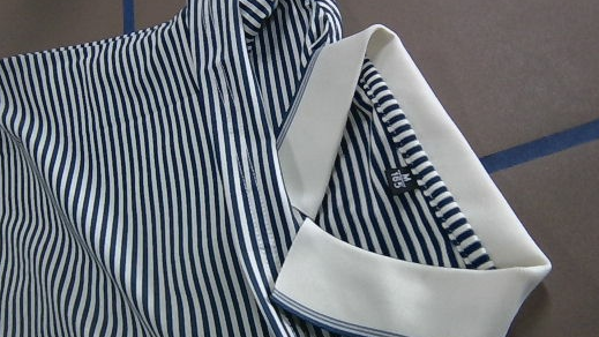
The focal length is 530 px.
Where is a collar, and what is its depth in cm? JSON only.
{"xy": [454, 313], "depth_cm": 23.2}
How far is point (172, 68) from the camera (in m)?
0.365
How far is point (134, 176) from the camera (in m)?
0.342
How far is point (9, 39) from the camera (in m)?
0.467
